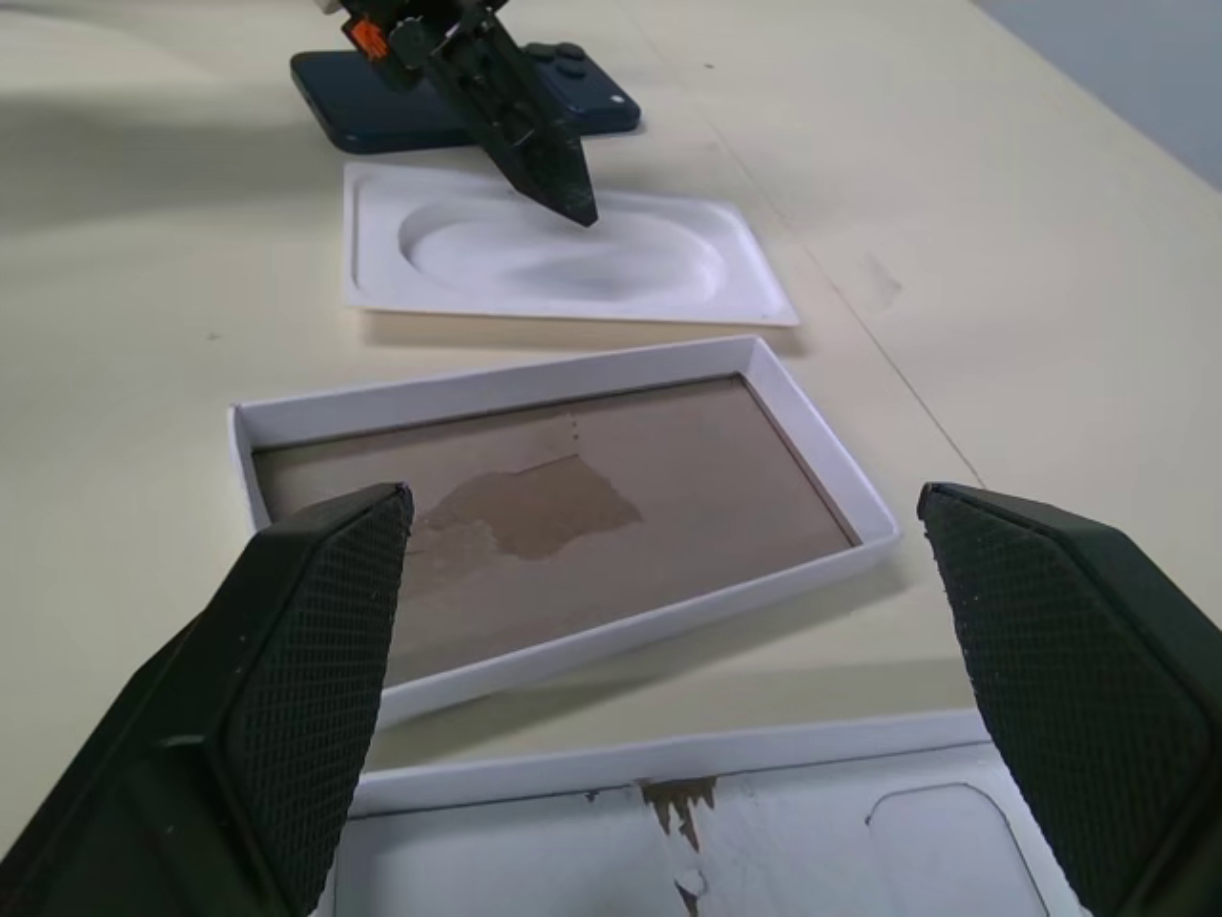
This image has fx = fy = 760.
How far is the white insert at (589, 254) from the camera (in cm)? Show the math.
True size ≈ 18.0 cm
Endpoints: (346, 234), (771, 269)
Size in the image = √((771 − 346)² + (269 − 234)²) = 426 px
Distance = focal length × true size / size in the image = 760 × 18.0 / 426 = 32.1 cm
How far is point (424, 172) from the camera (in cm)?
32.3
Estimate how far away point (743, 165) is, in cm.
40.6
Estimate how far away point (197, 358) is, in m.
0.23
